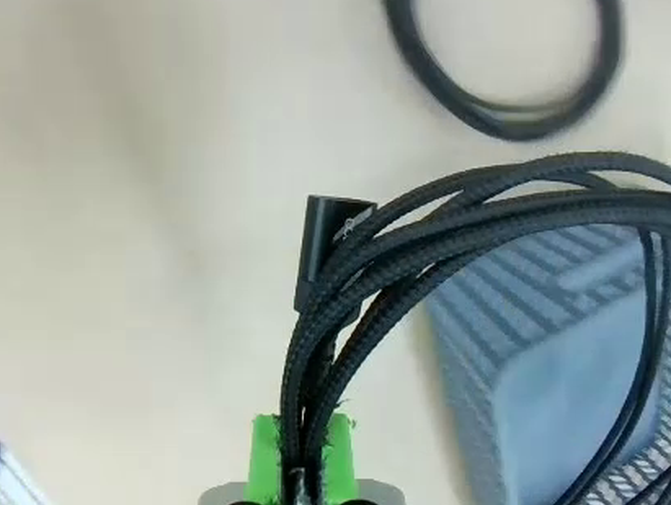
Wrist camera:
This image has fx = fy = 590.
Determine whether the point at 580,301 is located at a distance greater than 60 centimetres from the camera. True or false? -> false
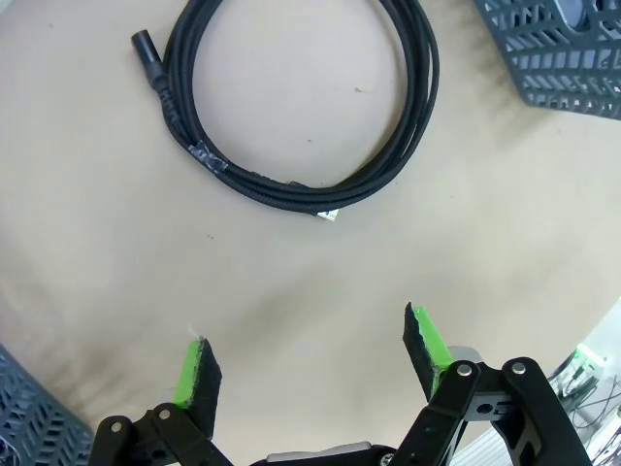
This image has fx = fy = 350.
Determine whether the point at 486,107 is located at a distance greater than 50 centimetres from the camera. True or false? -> false
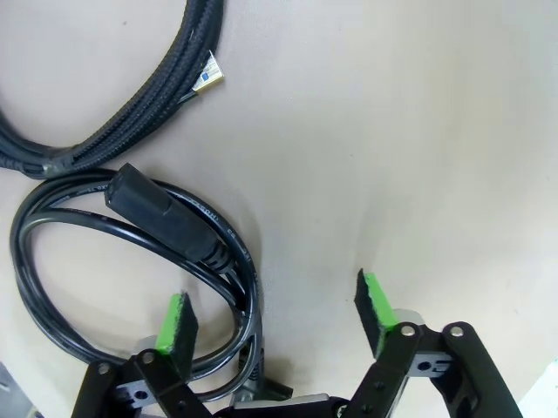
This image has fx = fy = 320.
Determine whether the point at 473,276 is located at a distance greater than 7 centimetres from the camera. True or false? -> true
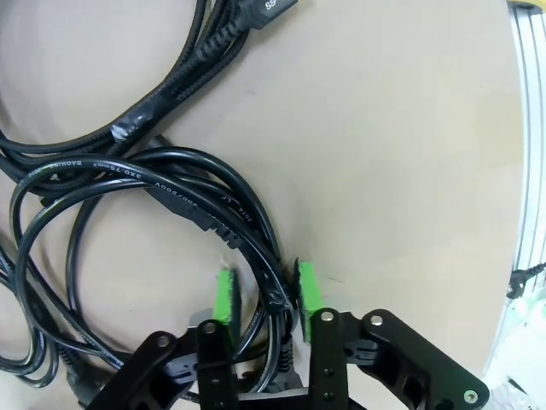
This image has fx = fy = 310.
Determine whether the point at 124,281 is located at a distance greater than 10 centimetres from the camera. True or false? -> true
